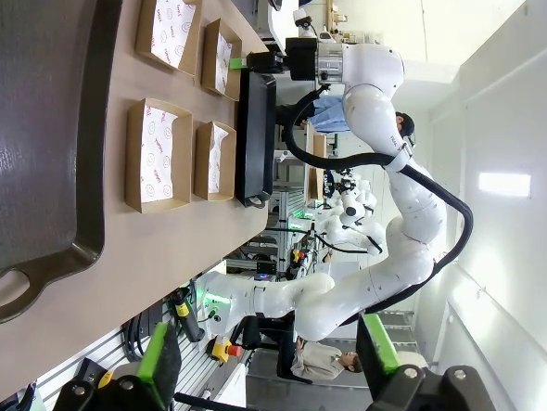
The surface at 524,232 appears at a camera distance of 218 cm.
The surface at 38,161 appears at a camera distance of 25 cm.
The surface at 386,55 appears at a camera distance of 59 cm.
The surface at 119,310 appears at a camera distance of 39 cm.
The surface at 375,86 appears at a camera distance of 61 cm.
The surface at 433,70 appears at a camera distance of 384 cm.
